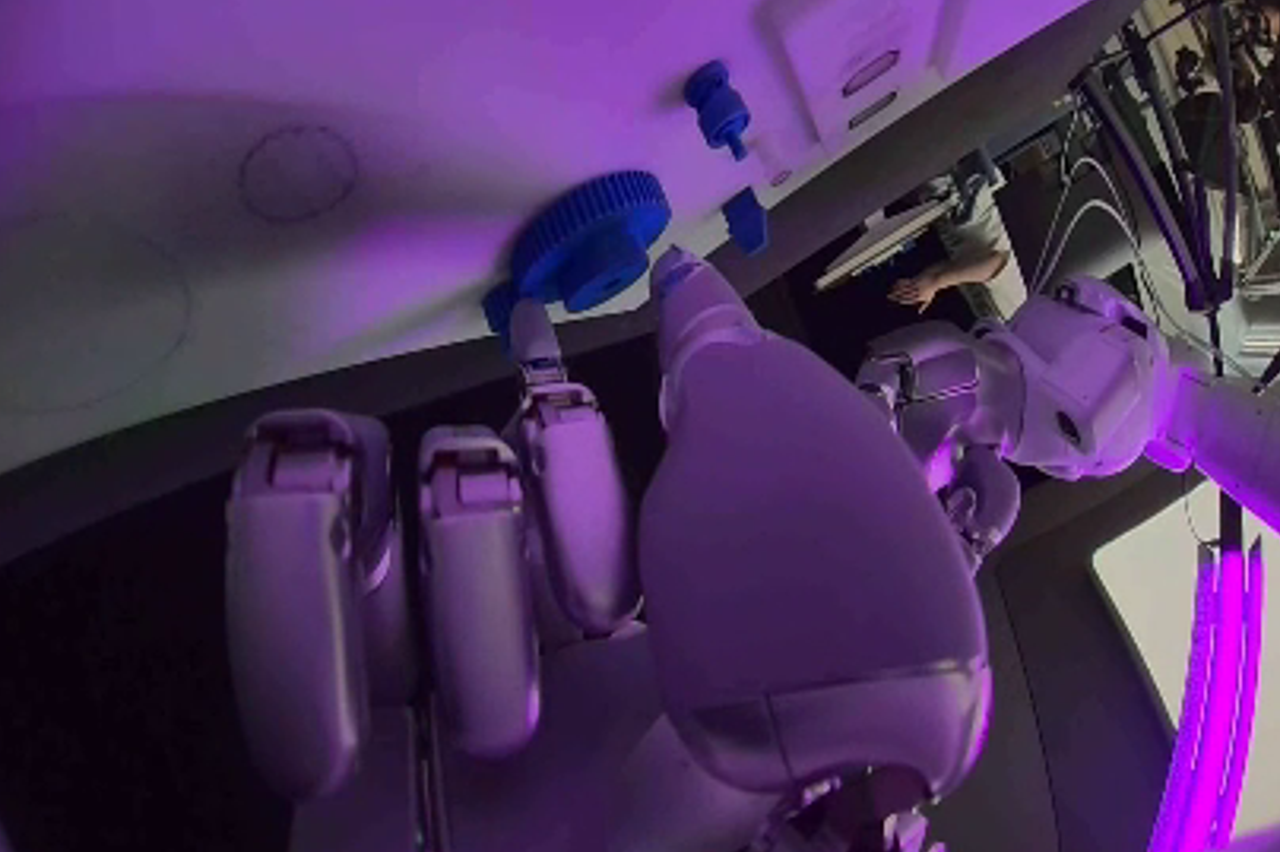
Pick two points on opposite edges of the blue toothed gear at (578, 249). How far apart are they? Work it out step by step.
True size ≈ 7.4 cm
Edges: (488, 295), (667, 205)
Size in the image = √((667 − 488)² + (295 − 205)²) = 200 px
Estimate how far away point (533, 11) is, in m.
0.062
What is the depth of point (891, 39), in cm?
11.0
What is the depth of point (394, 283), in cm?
11.6
